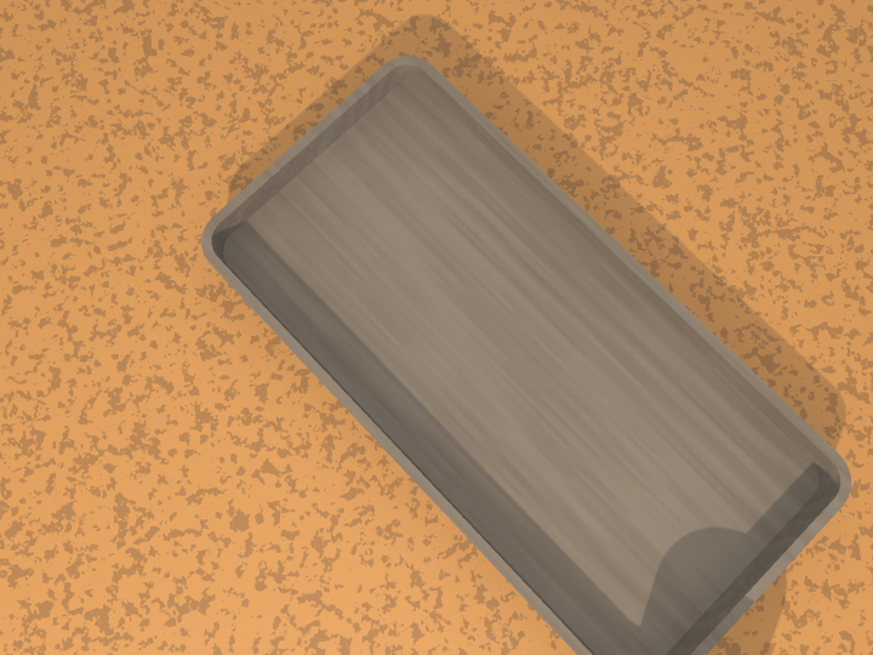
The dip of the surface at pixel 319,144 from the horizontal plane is 89 degrees.
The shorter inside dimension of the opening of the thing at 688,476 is 4.7 in.
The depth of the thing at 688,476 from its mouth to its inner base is 0.6 in.
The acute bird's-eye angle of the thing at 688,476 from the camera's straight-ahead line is 41 degrees.
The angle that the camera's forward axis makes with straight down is 9 degrees.
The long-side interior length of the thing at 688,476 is 10.0 in.
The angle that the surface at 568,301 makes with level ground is 0 degrees.
